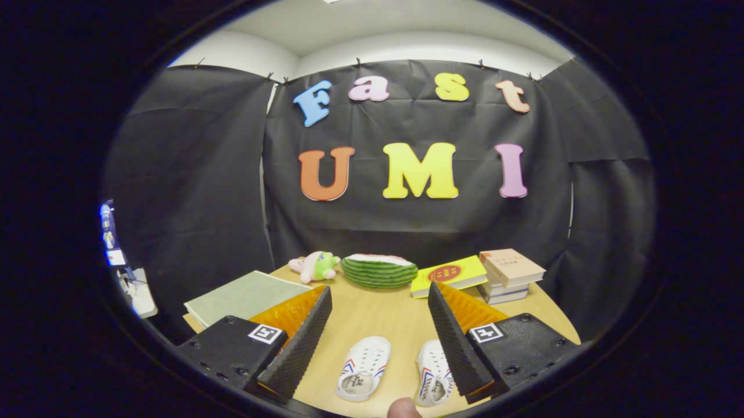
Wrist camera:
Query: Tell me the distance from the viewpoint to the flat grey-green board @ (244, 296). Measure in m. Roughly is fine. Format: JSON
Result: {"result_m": 0.34}
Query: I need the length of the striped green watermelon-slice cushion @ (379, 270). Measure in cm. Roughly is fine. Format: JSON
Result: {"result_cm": 28}
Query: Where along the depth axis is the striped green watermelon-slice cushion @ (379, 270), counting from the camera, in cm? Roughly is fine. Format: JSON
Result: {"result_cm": 62}
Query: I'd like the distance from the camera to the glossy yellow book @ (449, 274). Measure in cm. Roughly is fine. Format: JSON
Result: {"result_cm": 61}
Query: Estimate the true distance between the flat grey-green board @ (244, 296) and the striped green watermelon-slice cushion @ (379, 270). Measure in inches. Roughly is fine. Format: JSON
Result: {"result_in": 18}
